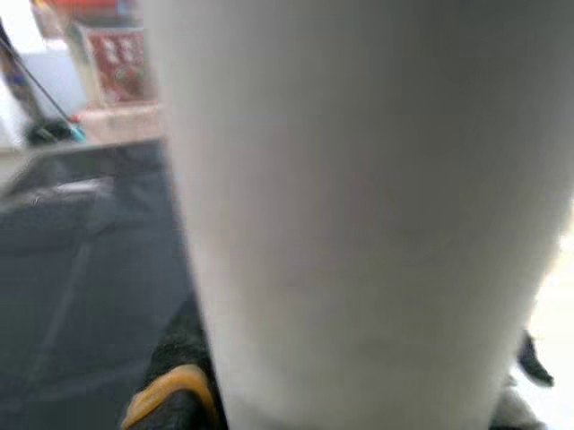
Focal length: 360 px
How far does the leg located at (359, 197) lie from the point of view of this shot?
approximately 1.8 in
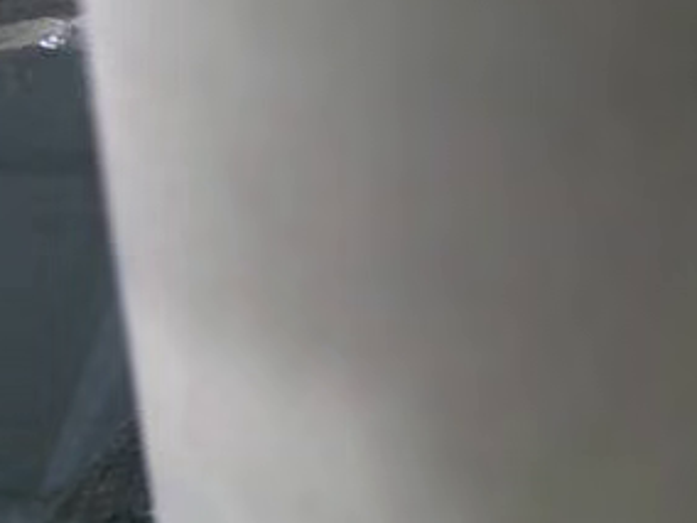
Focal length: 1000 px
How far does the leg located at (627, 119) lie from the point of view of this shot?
approximately 1.6 in
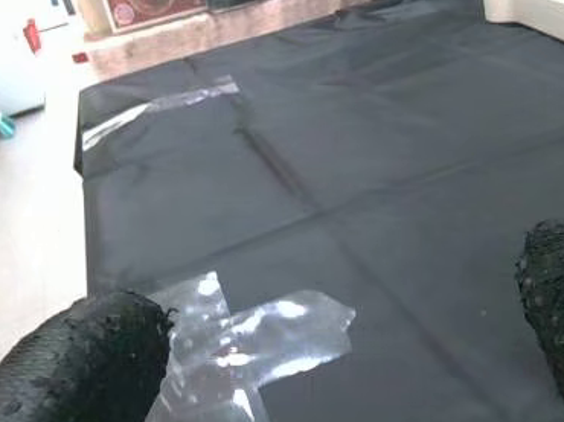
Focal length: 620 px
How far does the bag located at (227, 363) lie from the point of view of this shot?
approximately 11.0 in
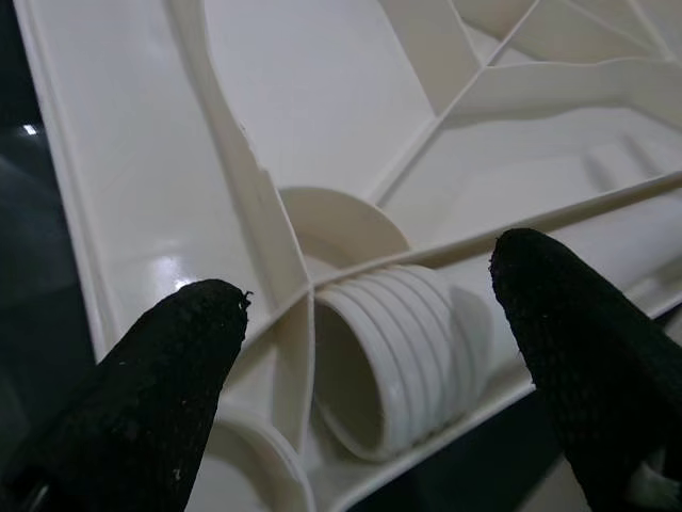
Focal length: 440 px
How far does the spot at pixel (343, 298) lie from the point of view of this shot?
approximately 4.2 in
